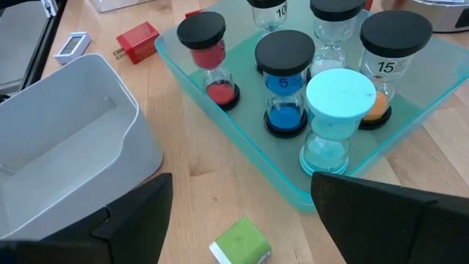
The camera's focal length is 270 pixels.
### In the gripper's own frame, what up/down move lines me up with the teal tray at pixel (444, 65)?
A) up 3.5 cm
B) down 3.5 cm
A)

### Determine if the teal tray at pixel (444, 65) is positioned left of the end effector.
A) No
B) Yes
A)

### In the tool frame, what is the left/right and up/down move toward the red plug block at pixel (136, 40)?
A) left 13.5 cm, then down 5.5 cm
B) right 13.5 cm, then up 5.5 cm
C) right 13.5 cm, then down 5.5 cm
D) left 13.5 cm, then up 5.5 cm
D)

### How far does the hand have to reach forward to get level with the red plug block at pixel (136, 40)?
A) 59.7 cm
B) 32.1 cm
B)

